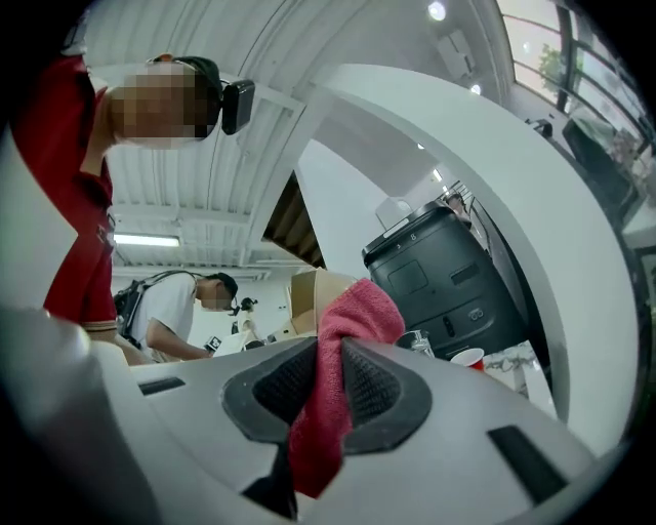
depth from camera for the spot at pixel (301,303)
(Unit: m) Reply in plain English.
In this image, the depth of the spot at pixel (301,303) is roughly 0.92 meters.
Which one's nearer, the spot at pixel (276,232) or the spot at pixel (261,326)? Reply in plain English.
Of the spot at pixel (276,232) and the spot at pixel (261,326), the camera is closer to the spot at pixel (276,232).
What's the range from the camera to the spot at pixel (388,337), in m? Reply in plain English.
The spot at pixel (388,337) has a depth from the camera of 0.11 meters.
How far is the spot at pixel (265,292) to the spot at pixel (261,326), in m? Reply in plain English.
Taking depth into account, the spot at pixel (265,292) and the spot at pixel (261,326) are 0.80 meters apart.
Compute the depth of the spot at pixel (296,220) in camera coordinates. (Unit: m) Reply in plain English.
From the lens, the spot at pixel (296,220) is about 2.43 meters away.
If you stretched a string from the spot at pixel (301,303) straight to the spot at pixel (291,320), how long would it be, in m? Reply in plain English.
Measured point to point, the spot at pixel (301,303) and the spot at pixel (291,320) are 0.12 meters apart.
